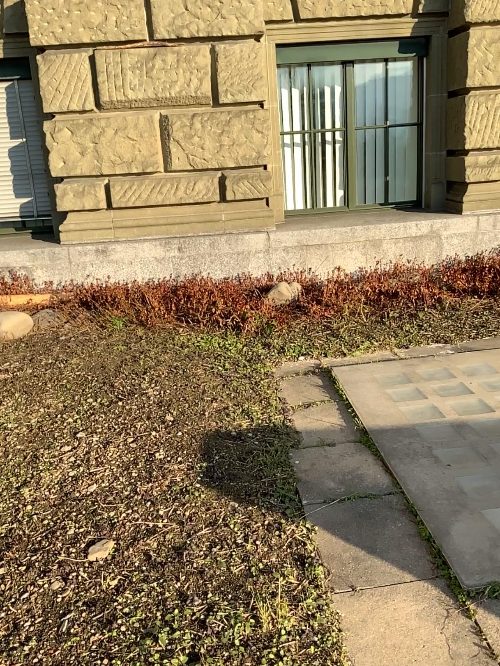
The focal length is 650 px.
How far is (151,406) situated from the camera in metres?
3.54

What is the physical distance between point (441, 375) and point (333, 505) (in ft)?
4.69

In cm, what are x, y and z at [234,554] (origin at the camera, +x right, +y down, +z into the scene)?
(-5, 76, 225)

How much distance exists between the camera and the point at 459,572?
2.07 m

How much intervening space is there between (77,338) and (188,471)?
224 cm

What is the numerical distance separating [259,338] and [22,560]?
102 inches

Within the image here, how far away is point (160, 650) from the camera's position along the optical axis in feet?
5.98

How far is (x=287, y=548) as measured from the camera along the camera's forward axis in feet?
7.47

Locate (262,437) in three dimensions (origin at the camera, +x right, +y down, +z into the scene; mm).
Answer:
(62, 505, 3159)

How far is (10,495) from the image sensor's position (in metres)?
2.71

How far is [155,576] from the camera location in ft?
7.04

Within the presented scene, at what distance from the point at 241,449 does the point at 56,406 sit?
118 centimetres

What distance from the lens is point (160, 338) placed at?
4.69m

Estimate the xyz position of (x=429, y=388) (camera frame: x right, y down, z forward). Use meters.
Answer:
(0.97, 0.30, 3.51)

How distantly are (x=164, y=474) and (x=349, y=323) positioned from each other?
7.82 ft

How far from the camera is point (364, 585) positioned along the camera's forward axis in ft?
6.84

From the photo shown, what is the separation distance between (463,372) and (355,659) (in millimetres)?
2197

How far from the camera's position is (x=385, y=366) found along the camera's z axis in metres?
3.93
